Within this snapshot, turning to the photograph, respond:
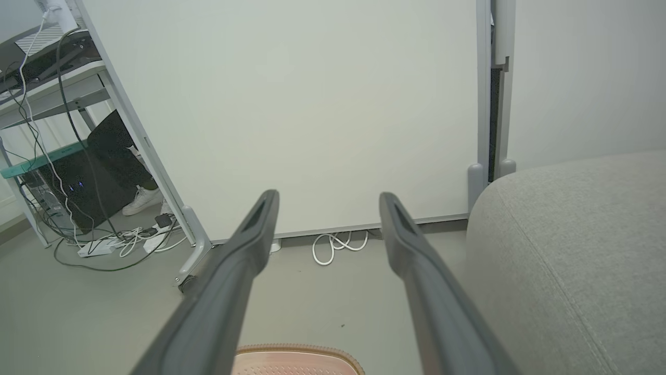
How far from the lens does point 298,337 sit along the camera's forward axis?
0.632 meters

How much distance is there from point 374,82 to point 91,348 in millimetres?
1144

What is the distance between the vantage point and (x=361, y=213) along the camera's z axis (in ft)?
2.708

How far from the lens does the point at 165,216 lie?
1.322 m

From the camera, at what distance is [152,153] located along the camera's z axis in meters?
0.832

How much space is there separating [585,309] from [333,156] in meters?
0.606

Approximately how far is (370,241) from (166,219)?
1.098 metres

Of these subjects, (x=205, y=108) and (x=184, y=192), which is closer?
(x=205, y=108)

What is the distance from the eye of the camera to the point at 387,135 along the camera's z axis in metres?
0.693

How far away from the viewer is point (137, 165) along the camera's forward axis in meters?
1.655

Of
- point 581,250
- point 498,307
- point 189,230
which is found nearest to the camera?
point 581,250

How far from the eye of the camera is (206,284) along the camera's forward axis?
0.067m

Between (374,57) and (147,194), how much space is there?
1813 mm

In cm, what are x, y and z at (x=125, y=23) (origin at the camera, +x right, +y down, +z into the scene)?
(-54.5, -43.2, 64.5)

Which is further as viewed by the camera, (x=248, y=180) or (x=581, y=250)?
(x=248, y=180)

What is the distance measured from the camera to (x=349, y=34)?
1.942ft

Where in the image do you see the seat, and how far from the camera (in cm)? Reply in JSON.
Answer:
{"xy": [572, 249], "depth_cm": 26.6}

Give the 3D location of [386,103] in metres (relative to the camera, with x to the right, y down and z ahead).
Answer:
(0.143, -0.212, 0.655)
